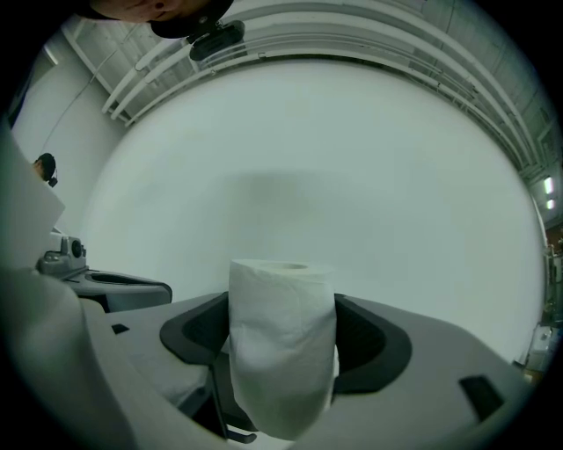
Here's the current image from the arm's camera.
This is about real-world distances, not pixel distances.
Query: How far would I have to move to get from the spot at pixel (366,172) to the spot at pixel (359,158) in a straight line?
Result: 3.6 centimetres
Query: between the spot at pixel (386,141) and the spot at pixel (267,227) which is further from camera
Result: the spot at pixel (386,141)
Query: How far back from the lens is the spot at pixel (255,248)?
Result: 19.1 centimetres
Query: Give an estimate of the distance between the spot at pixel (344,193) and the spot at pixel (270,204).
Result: 12.2 centimetres
